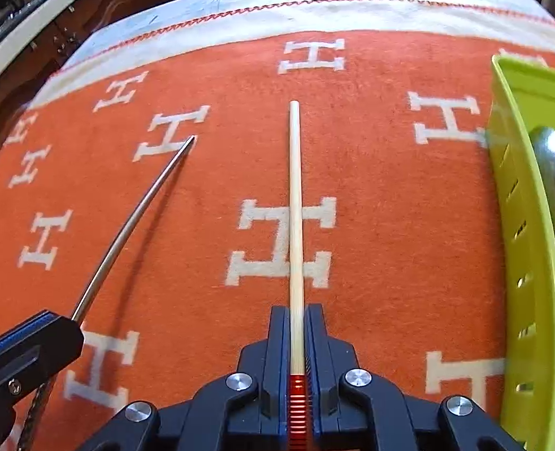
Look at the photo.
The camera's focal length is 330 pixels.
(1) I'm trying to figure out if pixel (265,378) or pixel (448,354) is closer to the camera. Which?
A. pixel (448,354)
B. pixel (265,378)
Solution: B.
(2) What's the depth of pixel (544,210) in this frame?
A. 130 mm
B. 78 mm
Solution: B.
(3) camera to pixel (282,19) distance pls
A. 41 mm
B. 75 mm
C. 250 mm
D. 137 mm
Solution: C.
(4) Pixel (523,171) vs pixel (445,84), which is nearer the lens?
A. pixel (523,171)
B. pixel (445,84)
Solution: A.
